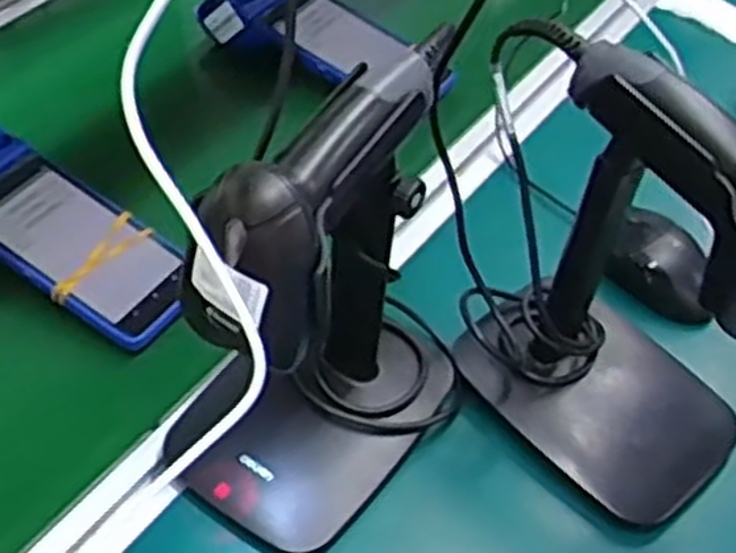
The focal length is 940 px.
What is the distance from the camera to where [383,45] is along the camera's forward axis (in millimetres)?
848

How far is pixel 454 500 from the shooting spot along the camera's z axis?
562 mm

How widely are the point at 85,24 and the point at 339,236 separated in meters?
0.676

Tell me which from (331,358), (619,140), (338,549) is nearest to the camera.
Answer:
(619,140)

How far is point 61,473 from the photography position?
0.592 metres

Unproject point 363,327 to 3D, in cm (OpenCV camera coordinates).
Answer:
(-0.3, 3.0, 55.4)

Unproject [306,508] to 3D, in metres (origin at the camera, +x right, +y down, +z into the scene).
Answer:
(-0.035, 0.132, 0.529)

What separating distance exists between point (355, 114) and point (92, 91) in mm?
606

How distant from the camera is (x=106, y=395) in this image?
603mm

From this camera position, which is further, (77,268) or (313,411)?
(77,268)

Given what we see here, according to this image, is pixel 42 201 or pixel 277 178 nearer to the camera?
pixel 277 178

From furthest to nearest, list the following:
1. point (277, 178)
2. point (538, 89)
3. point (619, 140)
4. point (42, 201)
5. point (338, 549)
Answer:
point (538, 89), point (42, 201), point (338, 549), point (619, 140), point (277, 178)

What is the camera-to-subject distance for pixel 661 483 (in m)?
0.556

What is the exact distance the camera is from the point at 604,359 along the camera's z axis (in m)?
0.620

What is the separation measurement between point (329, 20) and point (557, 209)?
27.9cm

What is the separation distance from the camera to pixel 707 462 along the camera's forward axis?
0.575 m

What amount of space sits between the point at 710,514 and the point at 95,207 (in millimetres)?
449

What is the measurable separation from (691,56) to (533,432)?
526mm

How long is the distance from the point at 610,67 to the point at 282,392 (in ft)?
0.852

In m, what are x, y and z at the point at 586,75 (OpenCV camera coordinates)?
(0.108, -0.099, 0.469)

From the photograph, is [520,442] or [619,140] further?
[520,442]

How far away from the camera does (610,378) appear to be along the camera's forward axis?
0.611 metres

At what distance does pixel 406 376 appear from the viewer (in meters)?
0.583
